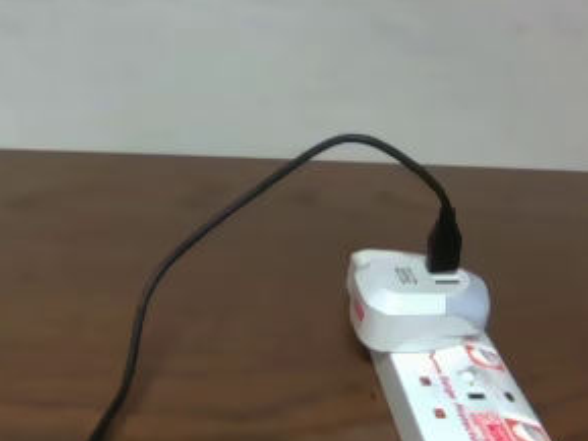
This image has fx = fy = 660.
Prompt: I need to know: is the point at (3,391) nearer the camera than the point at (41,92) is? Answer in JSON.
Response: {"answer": true}

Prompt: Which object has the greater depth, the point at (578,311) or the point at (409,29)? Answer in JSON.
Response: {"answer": "point at (409,29)"}

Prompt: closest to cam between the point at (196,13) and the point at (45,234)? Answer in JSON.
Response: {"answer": "point at (45,234)"}

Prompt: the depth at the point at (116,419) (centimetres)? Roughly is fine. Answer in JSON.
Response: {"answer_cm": 31}

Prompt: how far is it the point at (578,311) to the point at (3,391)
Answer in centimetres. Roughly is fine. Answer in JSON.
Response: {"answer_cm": 36}

